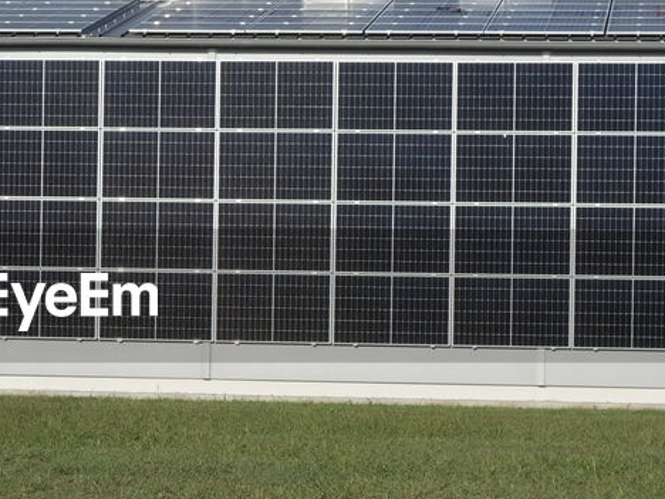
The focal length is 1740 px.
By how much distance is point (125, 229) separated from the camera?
1186 inches

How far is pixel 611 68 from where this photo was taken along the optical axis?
30.2 meters

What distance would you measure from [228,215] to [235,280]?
3.73 ft

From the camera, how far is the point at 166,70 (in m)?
30.6

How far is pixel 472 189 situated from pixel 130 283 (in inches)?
240

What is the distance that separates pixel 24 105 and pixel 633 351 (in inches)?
447

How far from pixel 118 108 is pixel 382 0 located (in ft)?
21.7

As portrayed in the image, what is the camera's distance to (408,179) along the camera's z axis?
98.8ft

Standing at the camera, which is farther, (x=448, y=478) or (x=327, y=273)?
(x=327, y=273)

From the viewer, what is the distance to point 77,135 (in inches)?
1195

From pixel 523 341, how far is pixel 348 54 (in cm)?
581

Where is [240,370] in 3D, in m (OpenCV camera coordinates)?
(-1.58, 2.08, 29.95)

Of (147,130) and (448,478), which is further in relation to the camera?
(147,130)

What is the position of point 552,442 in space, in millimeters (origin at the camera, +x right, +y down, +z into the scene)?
(2850, 2521, 22890)

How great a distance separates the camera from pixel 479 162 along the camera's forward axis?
30.1 m

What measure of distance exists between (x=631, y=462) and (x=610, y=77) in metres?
11.0

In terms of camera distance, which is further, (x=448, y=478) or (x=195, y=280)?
(x=195, y=280)

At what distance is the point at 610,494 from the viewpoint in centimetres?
1813

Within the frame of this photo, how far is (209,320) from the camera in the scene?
30.0 metres

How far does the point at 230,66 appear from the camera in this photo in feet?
100

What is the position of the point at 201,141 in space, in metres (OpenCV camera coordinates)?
(-2.30, -1.88, 30.35)
